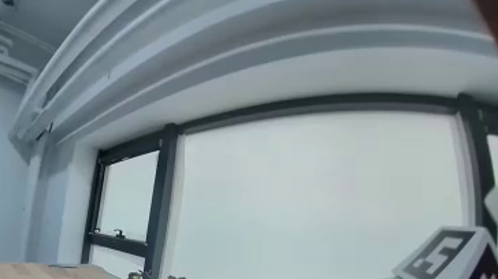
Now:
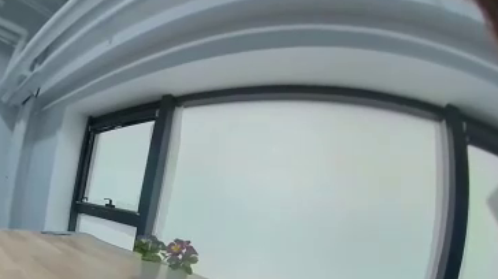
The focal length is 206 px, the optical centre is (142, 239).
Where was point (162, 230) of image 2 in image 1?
[171, 260]
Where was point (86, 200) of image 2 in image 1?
[99, 231]
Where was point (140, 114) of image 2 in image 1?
[145, 144]
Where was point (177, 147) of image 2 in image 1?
[182, 175]
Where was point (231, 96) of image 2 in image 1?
[232, 118]
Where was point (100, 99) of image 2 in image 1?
[107, 131]
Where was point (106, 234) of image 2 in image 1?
[115, 265]
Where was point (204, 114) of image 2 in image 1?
[207, 139]
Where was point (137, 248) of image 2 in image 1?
out of view
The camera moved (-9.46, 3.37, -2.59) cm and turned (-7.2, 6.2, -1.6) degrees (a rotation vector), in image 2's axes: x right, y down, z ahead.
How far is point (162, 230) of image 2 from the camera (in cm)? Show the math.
Same point in image 1: (171, 260)
Lens distortion: small
With the camera's turn undone = (171, 260) rotated by (7.2, -6.2, 1.6) degrees = (148, 234)
Disparity in x = 148 − 162 = -14 px
Pixels from centre = 148 − 142 = 6 px
Depth = (focal length × move right − pixels from centre × move ahead) ÷ disparity = (206 × (-9.46) − 6 × (-2.59)) ÷ (-14) = (-1948.76 − (-15.54)) ÷ (-14) = -1933.22 ÷ (-14) = 138.1 cm
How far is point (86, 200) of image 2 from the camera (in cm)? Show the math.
Same point in image 1: (99, 231)
Lens distortion: small
With the camera's turn undone = (99, 231) rotated by (7.2, -6.2, 1.6) degrees = (75, 203)
Disparity in x = 75 − 86 = -11 px
Pixels from centre = 75 − 142 = -67 px
Depth = (focal length × move right − pixels from centre × move ahead) ÷ disparity = (206 × (-9.46) − (-67) × (-2.59)) ÷ (-11) = (-1948.76 − 173.53) ÷ (-11) = -2122.29 ÷ (-11) = 192.9 cm
